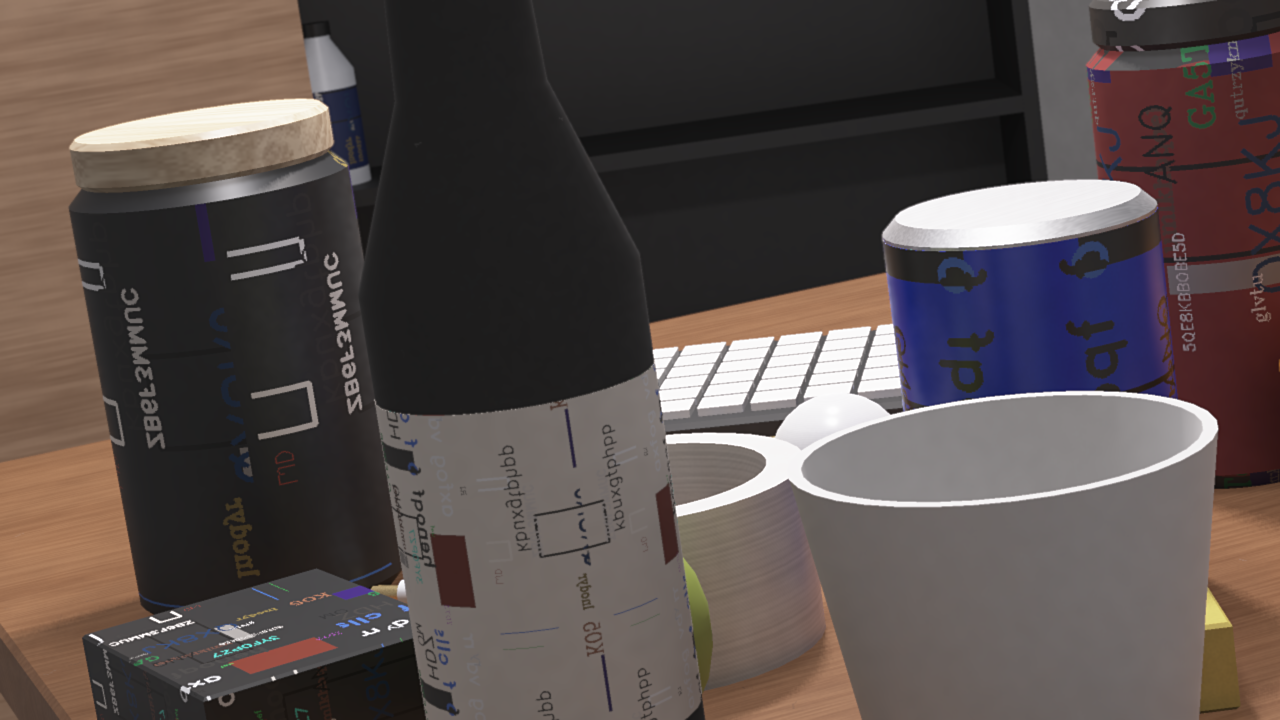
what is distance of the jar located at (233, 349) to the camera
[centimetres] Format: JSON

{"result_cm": 84}

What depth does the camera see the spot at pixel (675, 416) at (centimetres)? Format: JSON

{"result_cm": 100}

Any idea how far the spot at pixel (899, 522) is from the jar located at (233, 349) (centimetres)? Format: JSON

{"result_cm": 32}

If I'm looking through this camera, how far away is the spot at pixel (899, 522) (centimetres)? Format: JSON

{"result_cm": 57}

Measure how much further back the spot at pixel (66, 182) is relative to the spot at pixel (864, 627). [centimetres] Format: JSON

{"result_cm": 132}

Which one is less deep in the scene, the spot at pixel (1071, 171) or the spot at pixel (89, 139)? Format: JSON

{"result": "spot at pixel (89, 139)"}

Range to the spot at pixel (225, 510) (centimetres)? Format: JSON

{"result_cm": 84}

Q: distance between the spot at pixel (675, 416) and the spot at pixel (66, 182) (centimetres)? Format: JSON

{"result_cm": 100}

